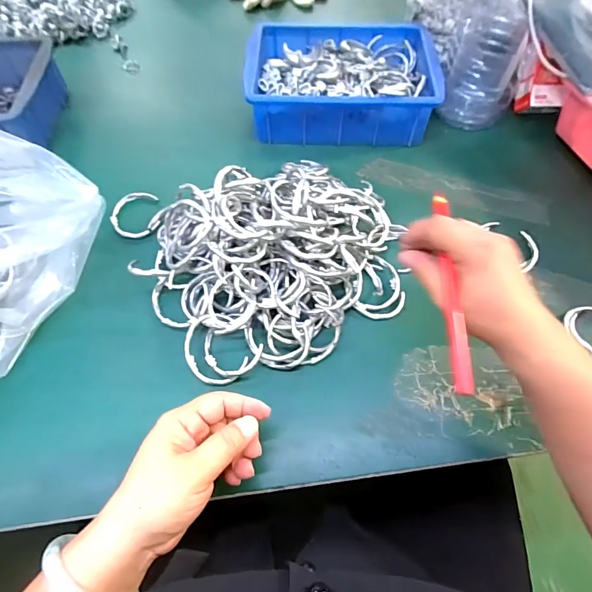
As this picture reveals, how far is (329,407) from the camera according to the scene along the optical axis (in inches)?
13.73

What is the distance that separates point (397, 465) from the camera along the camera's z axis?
32.4 cm

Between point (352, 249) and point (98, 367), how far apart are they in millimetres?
275

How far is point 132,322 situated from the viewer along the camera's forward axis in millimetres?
389

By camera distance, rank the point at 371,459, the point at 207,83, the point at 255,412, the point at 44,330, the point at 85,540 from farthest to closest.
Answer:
the point at 207,83, the point at 44,330, the point at 371,459, the point at 255,412, the point at 85,540

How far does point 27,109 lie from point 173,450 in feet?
1.54

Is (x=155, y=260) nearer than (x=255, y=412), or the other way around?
(x=255, y=412)

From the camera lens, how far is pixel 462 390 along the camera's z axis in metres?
0.25

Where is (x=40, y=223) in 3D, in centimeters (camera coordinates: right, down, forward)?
(-22.0, -6.2, 33.1)

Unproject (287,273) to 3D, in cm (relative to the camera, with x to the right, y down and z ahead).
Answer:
(-0.9, -2.3, 40.3)

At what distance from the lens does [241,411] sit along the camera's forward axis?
0.29 m

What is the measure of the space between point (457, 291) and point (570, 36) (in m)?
0.39

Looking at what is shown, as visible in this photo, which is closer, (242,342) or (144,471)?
(144,471)

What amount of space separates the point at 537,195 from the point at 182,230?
1.403 ft

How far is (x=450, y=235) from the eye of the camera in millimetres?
278

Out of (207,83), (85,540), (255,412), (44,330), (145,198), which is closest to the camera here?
(85,540)

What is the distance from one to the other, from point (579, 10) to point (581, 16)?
1.3cm

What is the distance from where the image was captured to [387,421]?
340 millimetres

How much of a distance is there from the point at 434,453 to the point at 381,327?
12.3cm

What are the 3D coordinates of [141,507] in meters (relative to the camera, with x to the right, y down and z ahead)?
(-0.093, 0.127, 0.232)

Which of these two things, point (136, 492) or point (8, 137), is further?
point (8, 137)

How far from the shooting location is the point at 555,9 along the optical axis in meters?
0.46

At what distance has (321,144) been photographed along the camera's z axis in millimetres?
522
